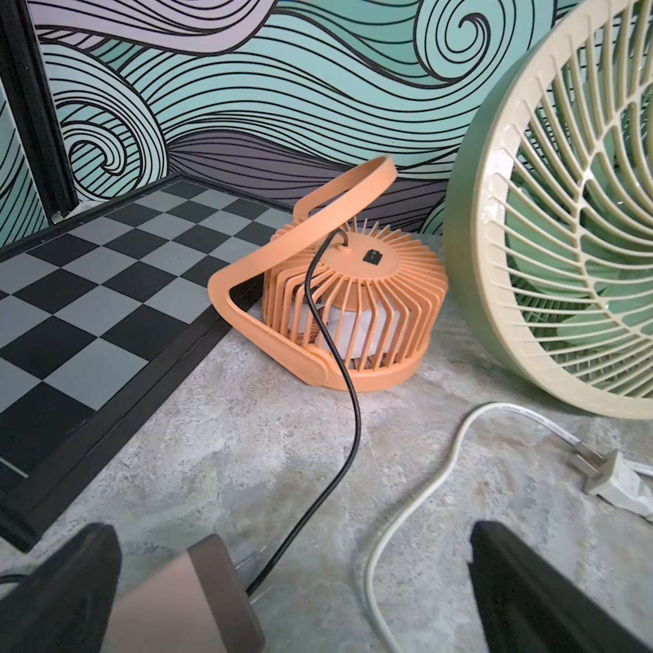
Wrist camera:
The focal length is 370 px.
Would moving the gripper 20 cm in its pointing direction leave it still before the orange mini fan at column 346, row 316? No.
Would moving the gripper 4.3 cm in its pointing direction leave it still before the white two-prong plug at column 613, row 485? Yes.
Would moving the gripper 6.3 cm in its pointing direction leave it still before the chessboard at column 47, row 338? Yes.
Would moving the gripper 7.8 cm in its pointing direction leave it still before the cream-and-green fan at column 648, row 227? Yes.
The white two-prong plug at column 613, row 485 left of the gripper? No.
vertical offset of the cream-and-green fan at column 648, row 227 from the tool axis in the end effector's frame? The TCP, moving up or down in gripper coordinates to center on the cream-and-green fan at column 648, row 227, needs to go 4.7 cm up.
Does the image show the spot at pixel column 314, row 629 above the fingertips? No.
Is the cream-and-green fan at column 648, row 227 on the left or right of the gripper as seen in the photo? Going by the photo, right.
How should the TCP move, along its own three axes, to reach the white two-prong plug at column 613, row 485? It's 16.9 cm right, 6.7 cm down and 7.5 cm forward in the gripper's frame.
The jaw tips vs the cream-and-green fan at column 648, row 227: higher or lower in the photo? In the photo, the jaw tips appear lower than the cream-and-green fan at column 648, row 227.
